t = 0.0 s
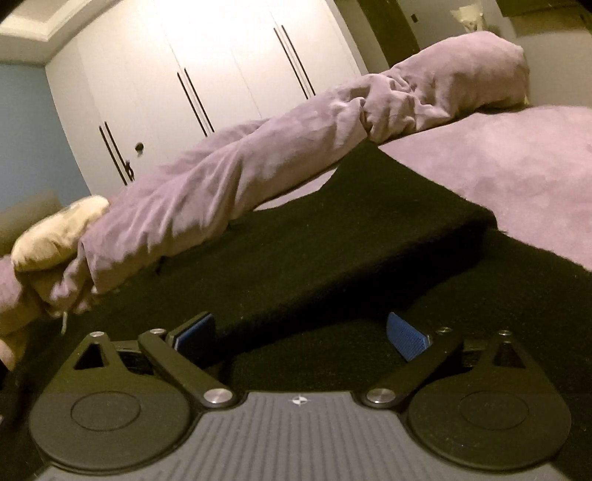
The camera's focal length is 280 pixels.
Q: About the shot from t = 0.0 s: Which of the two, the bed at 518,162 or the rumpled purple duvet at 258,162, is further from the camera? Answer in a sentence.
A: Of the bed at 518,162 and the rumpled purple duvet at 258,162, the camera is farther from the rumpled purple duvet.
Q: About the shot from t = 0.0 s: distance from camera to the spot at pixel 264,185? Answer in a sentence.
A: The z-distance from the camera to the spot at pixel 264,185 is 467 millimetres.
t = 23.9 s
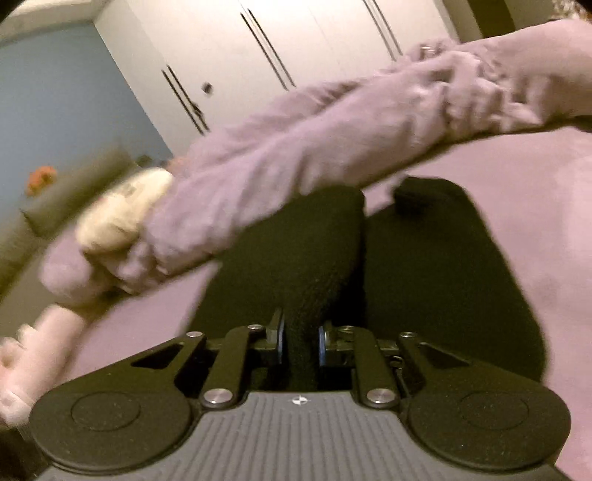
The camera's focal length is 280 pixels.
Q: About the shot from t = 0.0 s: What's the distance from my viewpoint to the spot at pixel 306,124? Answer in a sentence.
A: Relative to the camera, the spot at pixel 306,124 sits at a depth of 472 millimetres.
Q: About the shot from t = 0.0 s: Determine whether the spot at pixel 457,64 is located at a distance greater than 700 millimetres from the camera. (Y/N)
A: N
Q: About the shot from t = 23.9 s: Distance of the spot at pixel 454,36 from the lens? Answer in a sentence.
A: In camera coordinates, the spot at pixel 454,36 has a depth of 1221 millimetres.
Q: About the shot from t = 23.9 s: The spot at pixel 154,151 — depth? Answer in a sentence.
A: The spot at pixel 154,151 is at a depth of 2025 millimetres.
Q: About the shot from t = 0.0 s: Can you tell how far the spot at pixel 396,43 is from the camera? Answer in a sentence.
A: The spot at pixel 396,43 sits 2545 millimetres from the camera.
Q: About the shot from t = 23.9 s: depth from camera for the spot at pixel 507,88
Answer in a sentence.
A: The scene depth at the spot at pixel 507,88 is 312 millimetres.
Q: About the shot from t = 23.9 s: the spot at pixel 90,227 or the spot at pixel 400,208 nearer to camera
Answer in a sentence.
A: When the spot at pixel 90,227 and the spot at pixel 400,208 are compared by distance to the camera, the closer is the spot at pixel 400,208.
